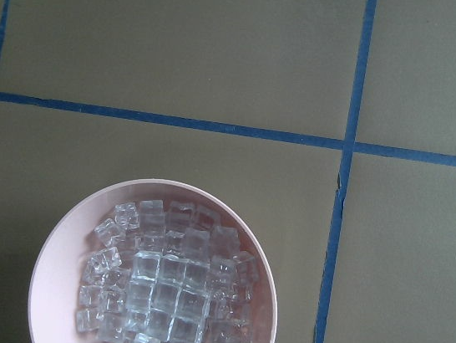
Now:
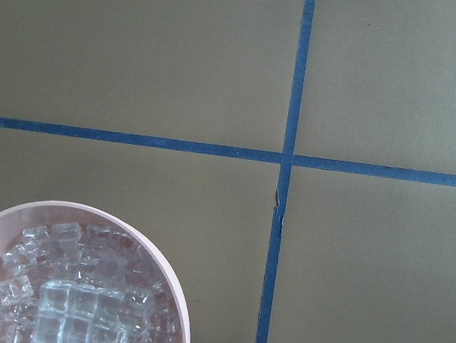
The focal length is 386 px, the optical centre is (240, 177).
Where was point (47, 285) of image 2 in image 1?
[138, 255]
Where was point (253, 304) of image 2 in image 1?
[316, 277]
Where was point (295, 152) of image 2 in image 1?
[356, 140]
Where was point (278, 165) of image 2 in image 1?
[340, 151]
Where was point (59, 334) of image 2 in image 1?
[150, 298]
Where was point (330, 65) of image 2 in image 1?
[390, 59]
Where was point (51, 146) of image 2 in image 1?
[127, 131]
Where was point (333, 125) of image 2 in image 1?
[392, 115]
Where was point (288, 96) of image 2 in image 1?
[350, 88]
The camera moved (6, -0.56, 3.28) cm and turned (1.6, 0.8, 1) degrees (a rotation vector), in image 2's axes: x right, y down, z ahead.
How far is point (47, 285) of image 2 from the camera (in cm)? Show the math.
In image 1: (138, 255)
Lens distortion: small
Without the rotation = (138, 255) rotated by (-1.6, -0.8, -1) degrees = (133, 268)
Shift in x = 133 - 47 = 86 px
Pixels from centre = 133 - 240 = -107 px
Depth = (focal length * move right - pixels from centre * move ahead) / shift = (386 * 6 - (-107) * 3.28) / 86 = (2316 - (-350.96)) / 86 = 2666.96 / 86 = 31.0 cm
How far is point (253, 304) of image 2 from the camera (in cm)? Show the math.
In image 1: (316, 277)
Lens distortion: small
Without the rotation = (316, 277) rotated by (-1.6, -0.8, -1) degrees = (313, 287)
Shift in x = 313 - 253 = 60 px
Pixels from centre = 313 - 240 = 73 px
Depth = (focal length * move right - pixels from centre * move ahead) / shift = (386 * 6 - 73 * 3.28) / 60 = (2316 - 239.44) / 60 = 2076.56 / 60 = 34.6 cm
